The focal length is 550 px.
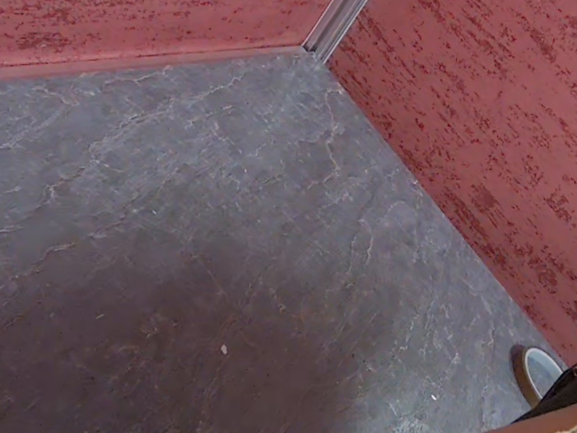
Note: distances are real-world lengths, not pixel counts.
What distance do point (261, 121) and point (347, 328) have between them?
10.22 inches

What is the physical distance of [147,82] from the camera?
59.2 cm

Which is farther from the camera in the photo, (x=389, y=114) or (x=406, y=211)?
(x=389, y=114)

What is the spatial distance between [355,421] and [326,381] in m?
0.04

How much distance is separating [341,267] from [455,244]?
0.789 feet

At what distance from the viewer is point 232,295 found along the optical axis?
482 millimetres

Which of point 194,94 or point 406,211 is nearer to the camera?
point 194,94

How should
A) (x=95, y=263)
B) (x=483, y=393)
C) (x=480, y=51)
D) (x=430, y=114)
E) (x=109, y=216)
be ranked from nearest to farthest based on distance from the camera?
(x=95, y=263), (x=109, y=216), (x=483, y=393), (x=480, y=51), (x=430, y=114)

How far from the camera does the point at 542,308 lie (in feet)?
2.62

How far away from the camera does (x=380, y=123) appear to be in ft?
2.90

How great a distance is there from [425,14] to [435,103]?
0.12 metres

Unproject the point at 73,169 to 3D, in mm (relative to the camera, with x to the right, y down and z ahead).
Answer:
(-176, -34, 471)

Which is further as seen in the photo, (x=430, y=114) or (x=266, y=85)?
(x=430, y=114)

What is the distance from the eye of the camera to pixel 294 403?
0.45m

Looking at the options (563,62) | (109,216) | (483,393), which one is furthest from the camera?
(563,62)

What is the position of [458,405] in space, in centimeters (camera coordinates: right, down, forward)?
(17.8, 18.5, 56.0)

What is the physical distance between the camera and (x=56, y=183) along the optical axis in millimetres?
453

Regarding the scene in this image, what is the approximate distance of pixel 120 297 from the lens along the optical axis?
422mm

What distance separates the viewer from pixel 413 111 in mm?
846

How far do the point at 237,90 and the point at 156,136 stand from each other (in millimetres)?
156

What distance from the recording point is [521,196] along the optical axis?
0.78m

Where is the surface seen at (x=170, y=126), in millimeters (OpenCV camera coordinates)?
(-116, -82, 570)

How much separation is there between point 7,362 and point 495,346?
1.753 feet
